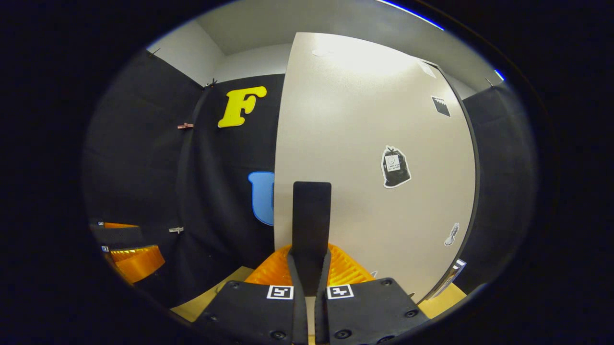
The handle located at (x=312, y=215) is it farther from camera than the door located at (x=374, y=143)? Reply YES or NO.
NO
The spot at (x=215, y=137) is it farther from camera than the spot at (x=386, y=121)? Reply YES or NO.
YES
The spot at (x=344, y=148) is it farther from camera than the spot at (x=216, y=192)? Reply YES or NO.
NO
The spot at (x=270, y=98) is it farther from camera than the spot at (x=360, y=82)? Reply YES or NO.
YES
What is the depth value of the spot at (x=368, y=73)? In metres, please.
The camera is 0.190 m from the spot at (x=368, y=73).
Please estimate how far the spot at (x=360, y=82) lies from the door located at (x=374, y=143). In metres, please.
Roughly 0.119 m in a straight line.
